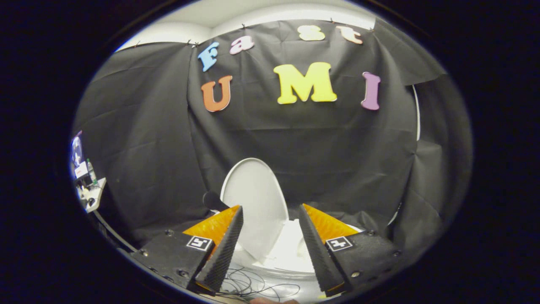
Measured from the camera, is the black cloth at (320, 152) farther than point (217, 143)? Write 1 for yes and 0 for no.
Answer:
0
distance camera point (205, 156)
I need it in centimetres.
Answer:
Close to 123.0 cm.
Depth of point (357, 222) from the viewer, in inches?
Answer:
Maybe 35.2 in.
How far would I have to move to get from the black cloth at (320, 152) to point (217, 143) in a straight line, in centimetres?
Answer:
About 87.2 cm.
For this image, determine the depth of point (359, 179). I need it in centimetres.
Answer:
90.9 cm.
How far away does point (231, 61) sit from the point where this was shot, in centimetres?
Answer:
That's 83.4 cm.
